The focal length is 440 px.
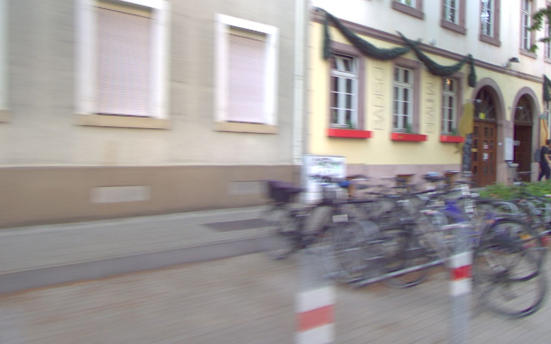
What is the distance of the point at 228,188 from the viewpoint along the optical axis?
9008 millimetres

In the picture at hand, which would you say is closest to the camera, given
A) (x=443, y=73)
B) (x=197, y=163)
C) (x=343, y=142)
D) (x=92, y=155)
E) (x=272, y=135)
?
(x=92, y=155)

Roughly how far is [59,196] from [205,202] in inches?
101

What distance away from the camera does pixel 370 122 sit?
11.6m

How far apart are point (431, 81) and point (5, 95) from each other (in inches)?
431

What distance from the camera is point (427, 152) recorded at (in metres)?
13.2

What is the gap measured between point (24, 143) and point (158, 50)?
2680 mm

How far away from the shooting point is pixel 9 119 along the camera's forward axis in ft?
22.3

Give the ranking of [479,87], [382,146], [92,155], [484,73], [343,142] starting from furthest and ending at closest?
[479,87], [484,73], [382,146], [343,142], [92,155]

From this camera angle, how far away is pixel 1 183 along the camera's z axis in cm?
673

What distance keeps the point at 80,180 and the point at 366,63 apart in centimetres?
745

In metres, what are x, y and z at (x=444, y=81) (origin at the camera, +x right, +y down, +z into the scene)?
(5.36, -2.75, 13.54)

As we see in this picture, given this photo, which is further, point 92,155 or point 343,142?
point 343,142

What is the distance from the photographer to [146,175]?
8007mm

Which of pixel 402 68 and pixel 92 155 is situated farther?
pixel 402 68

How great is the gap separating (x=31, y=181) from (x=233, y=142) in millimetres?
3650

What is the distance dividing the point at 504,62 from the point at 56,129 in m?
15.1

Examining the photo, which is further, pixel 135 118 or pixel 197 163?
pixel 197 163

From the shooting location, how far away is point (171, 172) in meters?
8.28

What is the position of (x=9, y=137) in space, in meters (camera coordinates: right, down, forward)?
(-3.97, -0.50, 6.80)

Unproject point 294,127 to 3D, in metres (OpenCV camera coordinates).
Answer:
(0.44, -0.99, 10.03)

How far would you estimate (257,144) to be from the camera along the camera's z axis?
947cm

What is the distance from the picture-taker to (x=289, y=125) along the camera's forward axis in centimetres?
995
